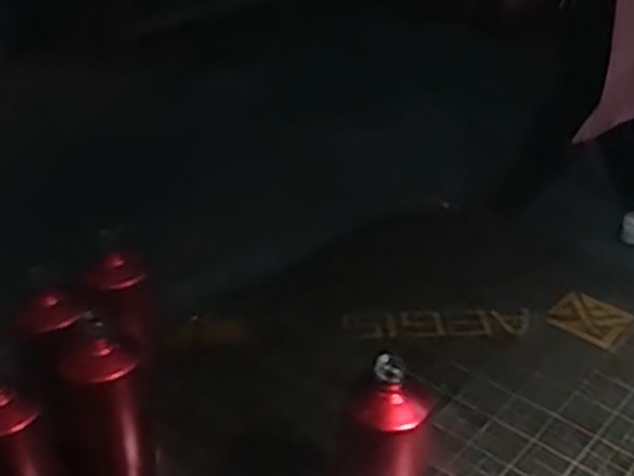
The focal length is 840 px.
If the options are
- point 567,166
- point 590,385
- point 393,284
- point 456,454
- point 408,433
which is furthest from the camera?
point 567,166

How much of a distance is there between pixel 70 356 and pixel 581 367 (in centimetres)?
62.3

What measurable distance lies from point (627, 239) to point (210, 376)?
189.7 centimetres

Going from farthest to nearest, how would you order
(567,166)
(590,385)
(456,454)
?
(567,166) → (590,385) → (456,454)

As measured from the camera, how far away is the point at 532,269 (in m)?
1.32

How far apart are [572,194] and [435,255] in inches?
49.91

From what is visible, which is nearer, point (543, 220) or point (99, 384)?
point (99, 384)

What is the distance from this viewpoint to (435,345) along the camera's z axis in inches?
42.52

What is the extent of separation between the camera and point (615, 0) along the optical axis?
2.12 metres

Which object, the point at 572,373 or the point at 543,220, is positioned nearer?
the point at 572,373

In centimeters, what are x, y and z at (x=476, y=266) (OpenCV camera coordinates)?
(24.8, 4.5, 129.5)

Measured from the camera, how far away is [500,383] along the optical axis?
3.371 feet

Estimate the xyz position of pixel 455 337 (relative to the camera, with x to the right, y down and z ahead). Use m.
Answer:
(0.182, 0.131, 1.093)

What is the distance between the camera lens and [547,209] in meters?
2.40

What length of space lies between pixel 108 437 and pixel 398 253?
1.884 feet

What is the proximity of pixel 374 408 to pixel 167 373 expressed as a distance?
1.372 ft

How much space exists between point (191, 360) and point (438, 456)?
1.164 feet

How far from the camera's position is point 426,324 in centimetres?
111.3

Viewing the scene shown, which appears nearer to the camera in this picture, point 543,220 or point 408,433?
point 408,433

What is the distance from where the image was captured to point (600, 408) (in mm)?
988

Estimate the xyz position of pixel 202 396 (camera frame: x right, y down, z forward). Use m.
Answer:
(-0.149, 0.208, 1.097)

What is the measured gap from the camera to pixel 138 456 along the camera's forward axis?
0.84m

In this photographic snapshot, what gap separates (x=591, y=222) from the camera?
2.50m
